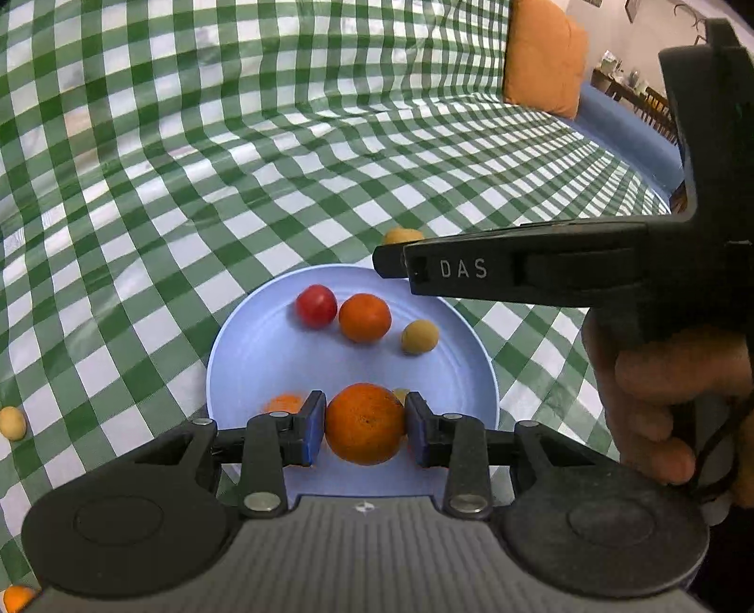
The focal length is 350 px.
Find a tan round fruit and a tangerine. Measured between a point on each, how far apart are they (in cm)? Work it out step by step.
Tan round fruit: pixel (420, 336), depth ≈ 25.7 cm
Tangerine: pixel (364, 317), depth ≈ 24.7 cm
Difference in the image plane ≈ 4.3 cm
Depth difference = 25.7 - 24.7 = 1.0 cm
Total distance = √(difference in the image plane² + depth difference²) = √(4.3² + 1.0²) = 4.4 cm
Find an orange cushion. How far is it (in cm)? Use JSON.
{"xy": [542, 57], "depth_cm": 75.8}
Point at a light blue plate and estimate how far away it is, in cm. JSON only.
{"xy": [264, 359], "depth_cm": 23.8}
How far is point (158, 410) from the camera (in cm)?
20.3
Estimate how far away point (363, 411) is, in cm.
13.7
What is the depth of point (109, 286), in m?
0.238
